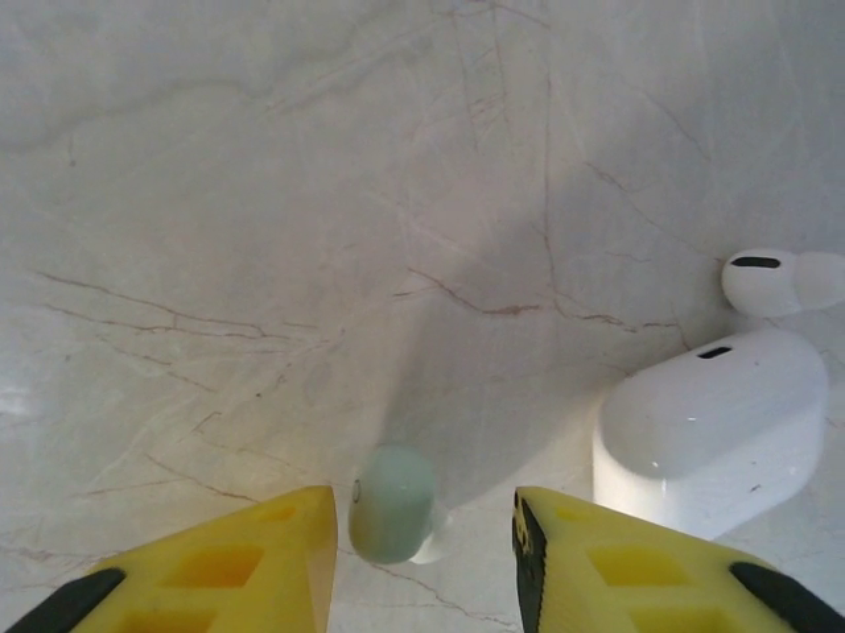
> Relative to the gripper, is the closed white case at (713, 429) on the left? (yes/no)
No
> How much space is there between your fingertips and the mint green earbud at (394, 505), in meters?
0.006 meters
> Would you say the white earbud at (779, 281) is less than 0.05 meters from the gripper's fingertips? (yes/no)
No
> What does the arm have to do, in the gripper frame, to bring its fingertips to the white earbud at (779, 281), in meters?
Right 0.075 meters, then up 0.031 meters, then forward 0.033 meters
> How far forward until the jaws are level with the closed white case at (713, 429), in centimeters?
1.6 centimeters
